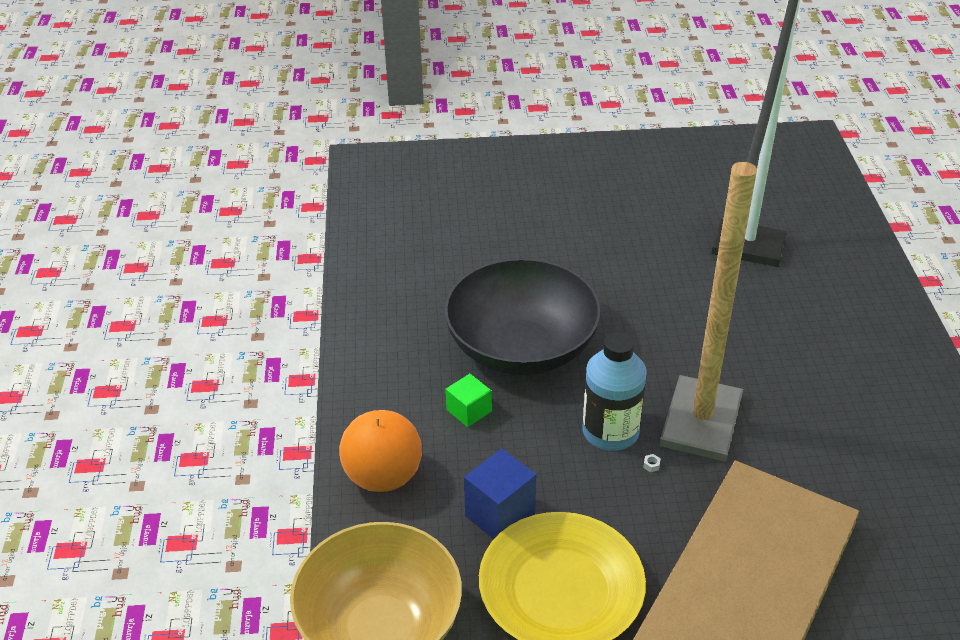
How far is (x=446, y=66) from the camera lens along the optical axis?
307.2 cm

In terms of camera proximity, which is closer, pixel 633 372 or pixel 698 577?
pixel 698 577

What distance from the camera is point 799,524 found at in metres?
1.12

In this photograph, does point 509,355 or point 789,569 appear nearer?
point 789,569

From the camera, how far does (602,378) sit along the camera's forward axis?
3.839 feet

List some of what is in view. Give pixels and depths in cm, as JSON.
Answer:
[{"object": "block", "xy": [468, 400], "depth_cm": 123.5}, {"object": "bottle", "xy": [614, 394], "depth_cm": 117.0}]

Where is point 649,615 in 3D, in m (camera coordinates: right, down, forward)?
(0.153, 0.267, 1.048)

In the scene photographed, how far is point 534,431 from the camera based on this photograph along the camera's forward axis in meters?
1.25

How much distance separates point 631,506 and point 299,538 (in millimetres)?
912

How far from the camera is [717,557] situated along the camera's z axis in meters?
1.09

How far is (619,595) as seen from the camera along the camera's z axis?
108.3cm

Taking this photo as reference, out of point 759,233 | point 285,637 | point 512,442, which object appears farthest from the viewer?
point 285,637

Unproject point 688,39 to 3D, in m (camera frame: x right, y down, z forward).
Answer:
(0.568, -0.764, 3.162)

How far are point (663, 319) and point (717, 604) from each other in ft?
1.36

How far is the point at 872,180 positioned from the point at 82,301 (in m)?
1.77

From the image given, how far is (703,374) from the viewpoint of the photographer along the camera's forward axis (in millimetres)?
1196

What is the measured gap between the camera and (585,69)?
305.2cm

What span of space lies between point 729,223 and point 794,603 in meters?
0.35
